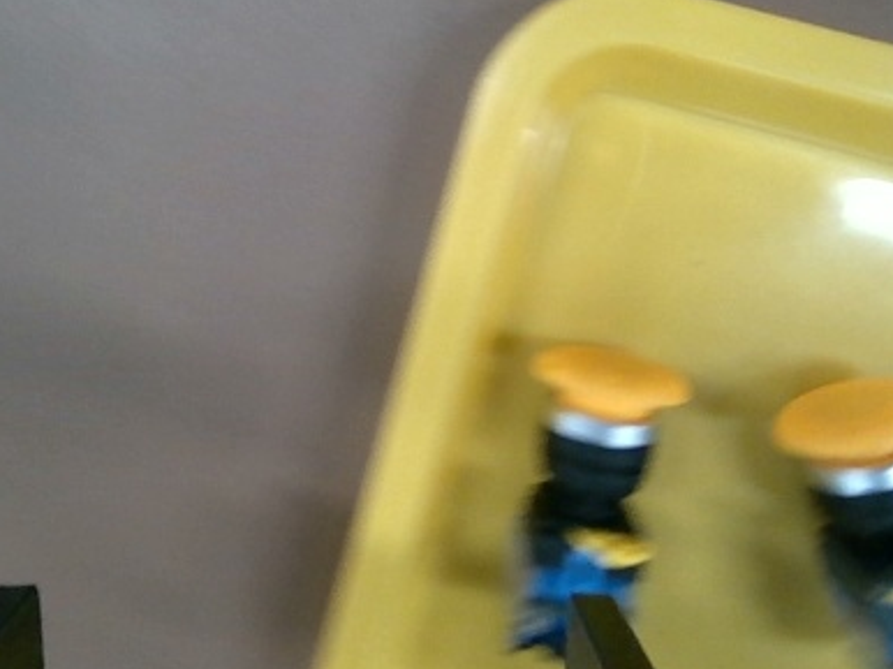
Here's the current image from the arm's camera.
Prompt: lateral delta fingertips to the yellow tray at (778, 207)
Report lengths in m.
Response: 0.12 right

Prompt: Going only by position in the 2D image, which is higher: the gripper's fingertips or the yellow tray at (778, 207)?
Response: the yellow tray at (778, 207)

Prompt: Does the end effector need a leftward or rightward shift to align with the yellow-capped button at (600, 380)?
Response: right

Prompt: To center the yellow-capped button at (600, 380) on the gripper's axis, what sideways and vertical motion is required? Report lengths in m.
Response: 0.07 right, 0.03 up

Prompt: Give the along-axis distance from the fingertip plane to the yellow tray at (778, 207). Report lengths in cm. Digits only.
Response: 8

